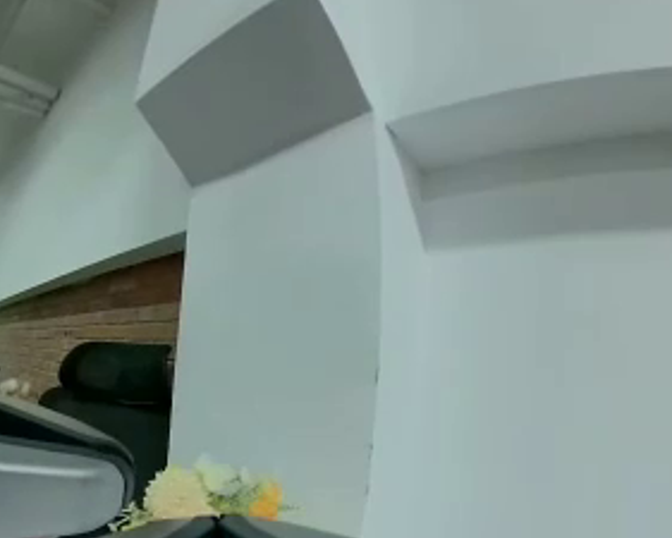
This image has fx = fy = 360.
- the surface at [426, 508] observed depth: 51.5cm.
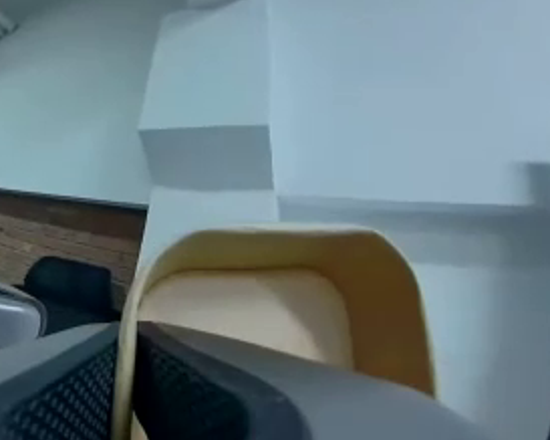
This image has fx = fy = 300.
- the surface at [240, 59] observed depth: 84.4cm.
